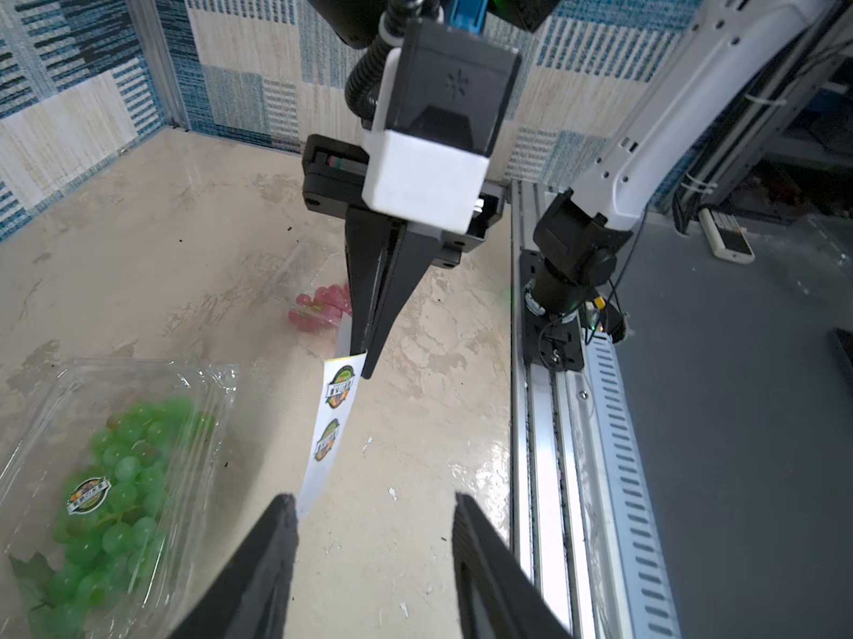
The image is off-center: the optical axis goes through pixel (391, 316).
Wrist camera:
Prompt: Using the camera's axis convention (x right, y down, z forward), give the vector in inches that goes from the gripper's fingertips to the round fruit label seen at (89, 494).
Response: -8.4, 3.1, 6.7

